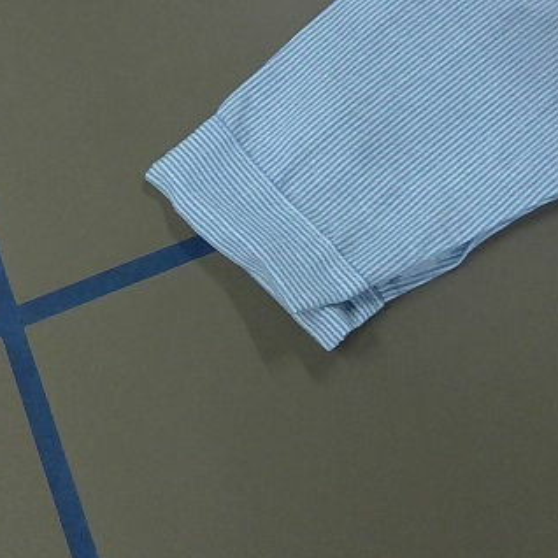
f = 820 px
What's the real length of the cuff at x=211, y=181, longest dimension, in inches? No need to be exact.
4 inches
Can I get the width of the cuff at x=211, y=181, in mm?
36 millimetres
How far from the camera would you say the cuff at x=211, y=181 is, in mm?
365 millimetres
